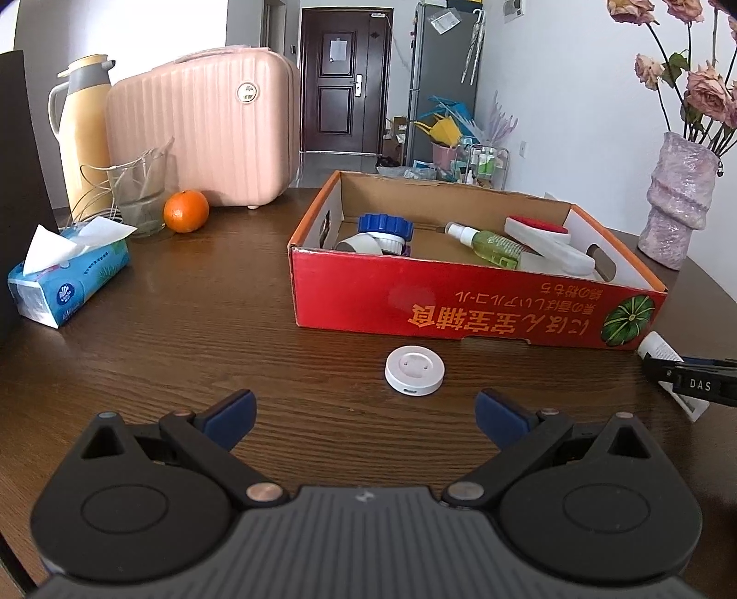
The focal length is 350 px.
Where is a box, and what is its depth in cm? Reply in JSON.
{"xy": [460, 314], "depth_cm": 25.1}
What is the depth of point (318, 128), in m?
4.272
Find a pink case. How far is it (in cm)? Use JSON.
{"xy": [202, 124], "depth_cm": 38.9}
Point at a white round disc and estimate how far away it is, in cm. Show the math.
Location: (414, 371)
Opposite edges: (384, 371), (444, 371)
Size in pixels = 444 − 384 = 60 px
Actual size ≈ 4.1 cm
Depth = focal length × actual size / size in pixels = 350 × 4.1 / 60 = 23.9 cm
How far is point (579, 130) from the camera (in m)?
1.050
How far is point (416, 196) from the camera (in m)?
0.427
